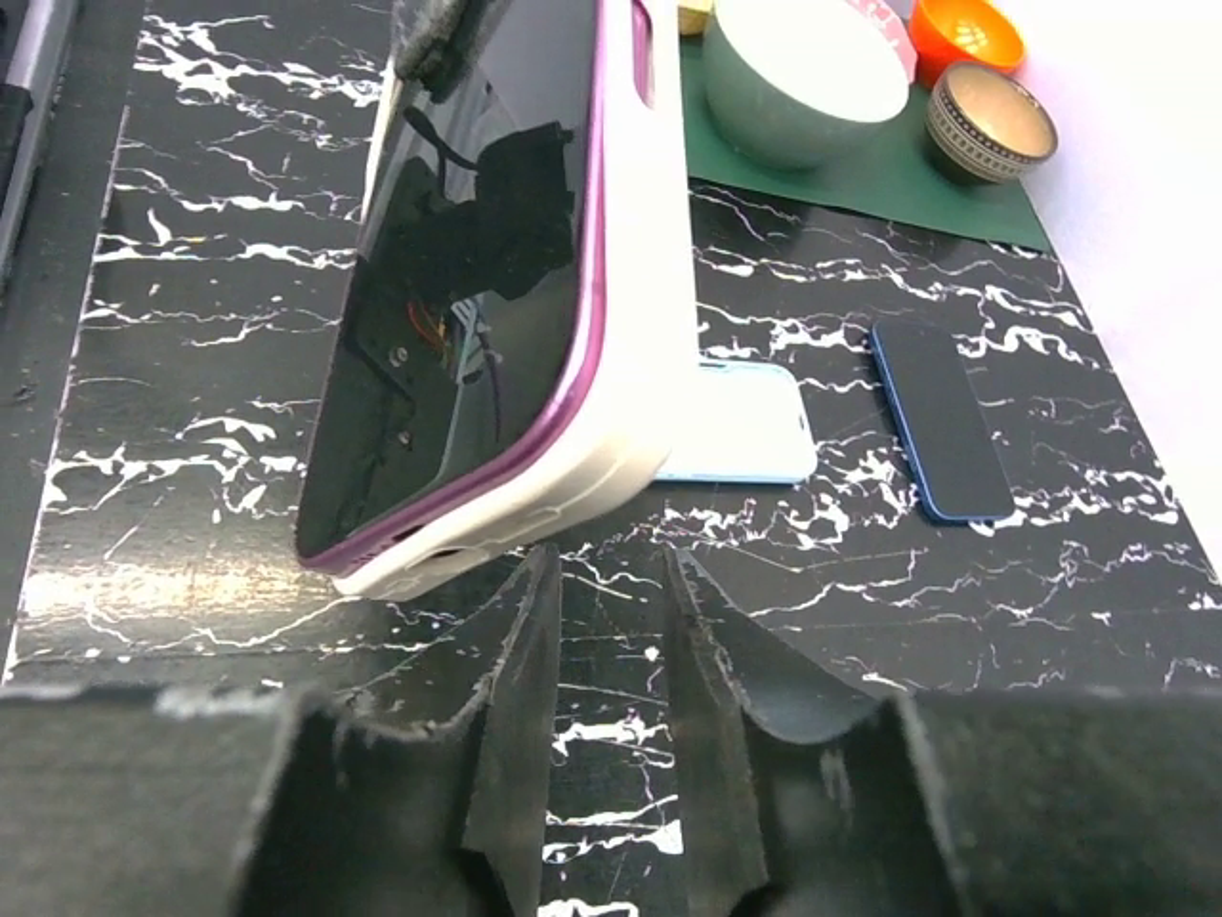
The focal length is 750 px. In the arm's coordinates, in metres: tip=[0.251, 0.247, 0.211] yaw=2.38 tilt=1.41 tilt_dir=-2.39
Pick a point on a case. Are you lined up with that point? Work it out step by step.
Case: at (640, 325)
Where the gripper would land if it went straight down: (445, 739)
Error right in the picture ≈ -0.026 m, after correcting for the viewing angle (in raw pixels, the point is right of the landing spot)
Error up in the picture ≈ -0.013 m, after correcting for the viewing angle (in raw pixels, the point is above the landing spot)
Picture right, in the arm's axes = (cos(yaw), sin(yaw)) = (cos(2.38), sin(2.38)) = (-0.724, 0.690)
Picture up, in the arm's axes = (-sin(yaw), cos(yaw)) = (-0.690, -0.724)
Move = error right × picture right + error up × picture up = -0.026 × (-0.724, 0.690) + (-0.013) × (-0.690, -0.724) = (0.028, -0.009) m
New position = tip + move = (0.251, 0.247) + (0.028, -0.009) = (0.279, 0.238) m
Length of the move = √(0.028² + (-0.009)²) = 0.029 m
Lined up (within 0.02 m)? 0.029 ≥ 0.02, so no
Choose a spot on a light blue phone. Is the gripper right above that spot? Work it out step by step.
Light blue phone: at (734, 425)
Where the gripper would land if it went straight down: (445, 739)
Error right in the picture ≈ 0.144 m
Error up in the picture ≈ 0.180 m
Picture right, in the arm's axes = (cos(yaw), sin(yaw)) = (cos(2.38), sin(2.38)) = (-0.724, 0.690)
Picture up, in the arm's axes = (-sin(yaw), cos(yaw)) = (-0.690, -0.724)
Move = error right × picture right + error up × picture up = 0.144 × (-0.724, 0.690) + 0.180 × (-0.690, -0.724) = (-0.228, -0.031) m
New position = tip + move = (0.251, 0.247) + (-0.228, -0.031) = (0.023, 0.216) m
Length of the move = √((-0.228)² + (-0.031)²) = 0.230 m
Lined up (within 0.02 m)? 0.230 ≥ 0.02, so no
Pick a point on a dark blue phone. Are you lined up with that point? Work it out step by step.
Dark blue phone: at (940, 421)
Where the gripper would land if it went straight down: (445, 739)
Error right in the picture ≈ 0.295 m
Error up in the picture ≈ 0.212 m
Picture right, in the arm's axes = (cos(yaw), sin(yaw)) = (cos(2.38), sin(2.38)) = (-0.724, 0.690)
Picture up, in the arm's axes = (-sin(yaw), cos(yaw)) = (-0.690, -0.724)
Move = error right × picture right + error up × picture up = 0.295 × (-0.724, 0.690) + 0.212 × (-0.690, -0.724) = (-0.360, 0.050) m
New position = tip + move = (0.251, 0.247) + (-0.360, 0.050) = (-0.109, 0.297) m
Length of the move = √((-0.360)² + 0.050²) = 0.363 m
Lined up (within 0.02 m)? 0.363 ≥ 0.02, so no
